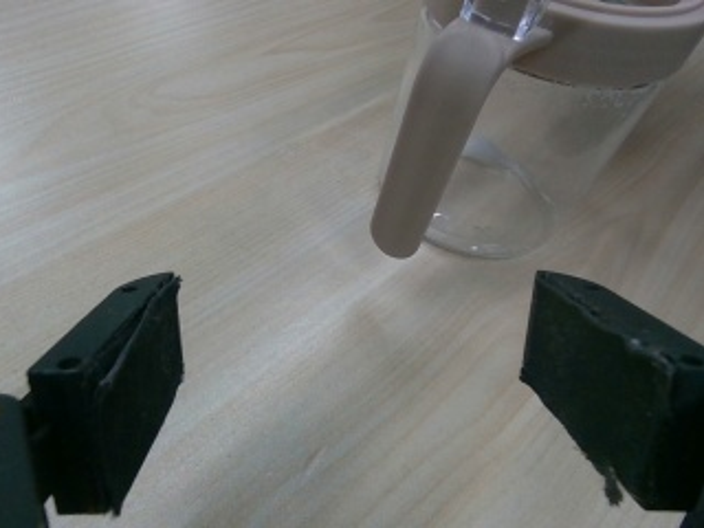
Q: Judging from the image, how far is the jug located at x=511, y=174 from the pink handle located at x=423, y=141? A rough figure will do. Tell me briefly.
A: Somewhere around 5 centimeters.
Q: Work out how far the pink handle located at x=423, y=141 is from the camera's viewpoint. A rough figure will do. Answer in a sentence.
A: The pink handle located at x=423, y=141 sits about 12 centimeters away.
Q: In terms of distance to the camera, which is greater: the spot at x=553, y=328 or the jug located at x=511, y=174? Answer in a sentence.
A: It would be the jug located at x=511, y=174.
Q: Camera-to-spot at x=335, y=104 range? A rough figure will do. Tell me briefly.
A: Estimated at 24 centimeters.
